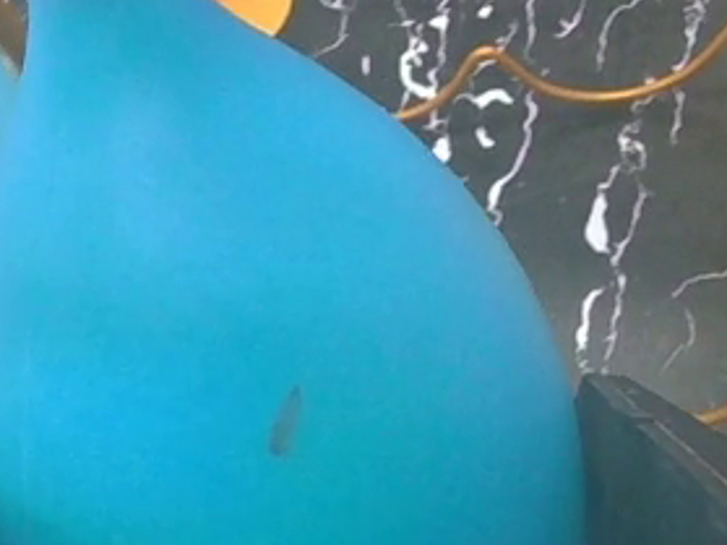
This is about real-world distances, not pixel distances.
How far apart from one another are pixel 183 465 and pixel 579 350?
0.353m

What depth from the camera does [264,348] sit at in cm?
9.8

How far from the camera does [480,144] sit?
1.602 feet

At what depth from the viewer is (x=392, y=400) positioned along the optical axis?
4.06 inches

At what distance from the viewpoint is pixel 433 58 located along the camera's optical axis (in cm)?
51.2

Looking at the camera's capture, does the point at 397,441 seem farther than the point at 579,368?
No

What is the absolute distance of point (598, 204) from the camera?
46.5 centimetres

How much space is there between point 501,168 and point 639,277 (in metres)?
0.076

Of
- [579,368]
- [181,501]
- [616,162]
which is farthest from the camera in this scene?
[616,162]

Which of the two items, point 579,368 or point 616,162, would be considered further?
point 616,162

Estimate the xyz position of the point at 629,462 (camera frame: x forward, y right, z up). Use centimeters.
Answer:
(11.8, 2.7, -1.9)

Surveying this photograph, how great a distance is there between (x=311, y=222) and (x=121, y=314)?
0.018m

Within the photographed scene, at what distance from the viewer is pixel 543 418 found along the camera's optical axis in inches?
4.75

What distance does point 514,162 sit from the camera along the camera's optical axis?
1.577 feet

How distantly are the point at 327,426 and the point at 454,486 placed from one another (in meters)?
0.016

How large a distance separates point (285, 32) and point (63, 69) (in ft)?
1.488

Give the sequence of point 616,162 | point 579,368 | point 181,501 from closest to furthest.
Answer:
point 181,501
point 579,368
point 616,162

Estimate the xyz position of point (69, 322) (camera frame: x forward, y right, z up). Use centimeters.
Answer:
(9.9, -2.6, -0.4)

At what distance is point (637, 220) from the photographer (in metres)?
0.458

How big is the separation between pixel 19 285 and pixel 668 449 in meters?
0.062

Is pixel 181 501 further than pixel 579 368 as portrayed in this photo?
No

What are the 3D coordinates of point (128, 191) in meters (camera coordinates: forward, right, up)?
(0.095, -0.020, 0.007)

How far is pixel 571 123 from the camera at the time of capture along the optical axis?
483 mm
